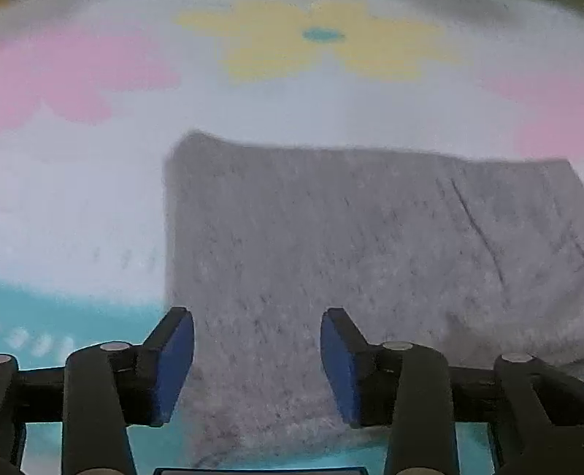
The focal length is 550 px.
Report the depth value at the spot at (x=260, y=294).
Depth: 0.293 m.
The spot at (x=431, y=2): less than 0.3 m from camera?
no
Say how far the spot at (x=287, y=416) is from the spot at (x=260, y=294).
Roughly 0.079 m in a straight line.
how far away is the spot at (x=287, y=416) from the camera in this shot
Close to 0.233 m.
